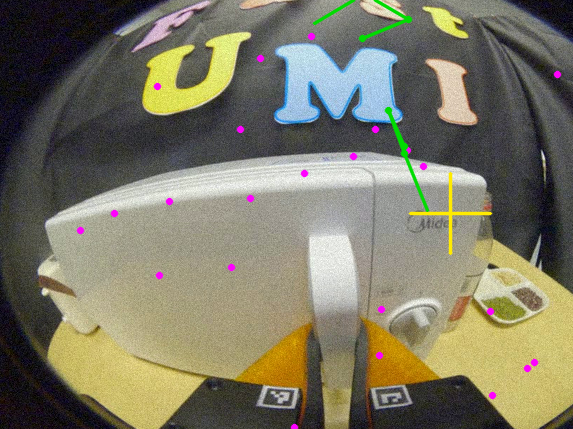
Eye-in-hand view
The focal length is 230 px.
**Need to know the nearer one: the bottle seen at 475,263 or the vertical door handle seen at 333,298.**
The vertical door handle

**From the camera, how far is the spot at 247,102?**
0.572 m

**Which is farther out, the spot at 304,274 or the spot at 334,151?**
The spot at 334,151

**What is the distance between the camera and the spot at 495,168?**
0.547 m

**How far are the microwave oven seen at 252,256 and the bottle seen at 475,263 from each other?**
0.225 m

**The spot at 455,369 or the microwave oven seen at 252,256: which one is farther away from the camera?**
The spot at 455,369

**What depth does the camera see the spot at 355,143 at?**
0.619 m

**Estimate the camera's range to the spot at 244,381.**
0.073 m

